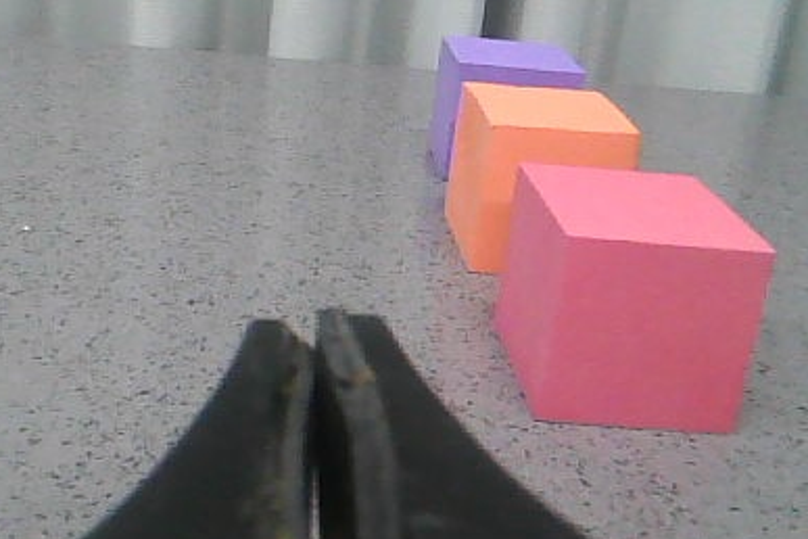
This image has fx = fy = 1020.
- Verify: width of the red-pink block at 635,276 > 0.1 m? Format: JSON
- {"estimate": false}
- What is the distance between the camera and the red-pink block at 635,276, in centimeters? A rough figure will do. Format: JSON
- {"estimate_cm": 29}
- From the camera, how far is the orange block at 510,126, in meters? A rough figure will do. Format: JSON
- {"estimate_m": 0.38}
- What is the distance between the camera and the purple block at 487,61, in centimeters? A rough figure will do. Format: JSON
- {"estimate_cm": 49}
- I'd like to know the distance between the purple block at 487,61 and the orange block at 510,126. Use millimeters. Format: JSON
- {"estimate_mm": 112}
